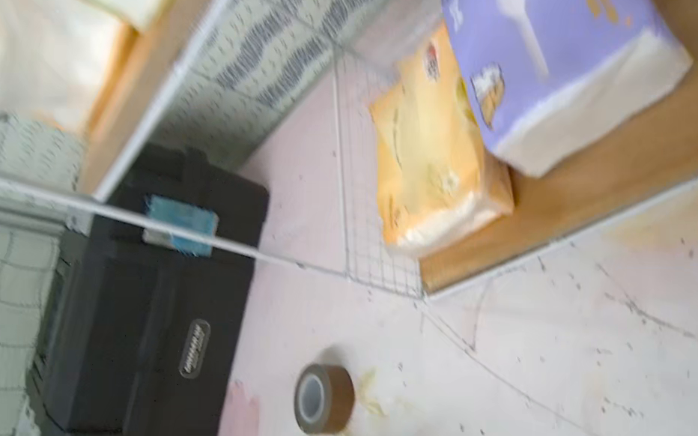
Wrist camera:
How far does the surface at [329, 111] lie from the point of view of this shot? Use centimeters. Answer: 56.9
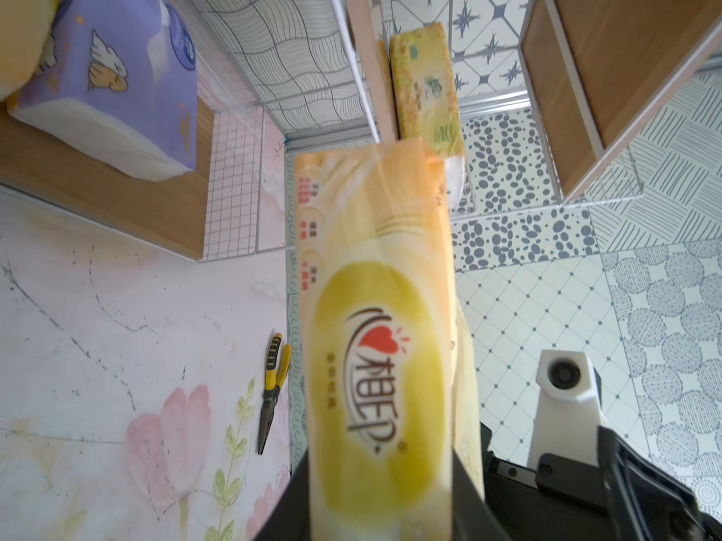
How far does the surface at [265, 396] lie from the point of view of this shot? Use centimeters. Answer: 47.8
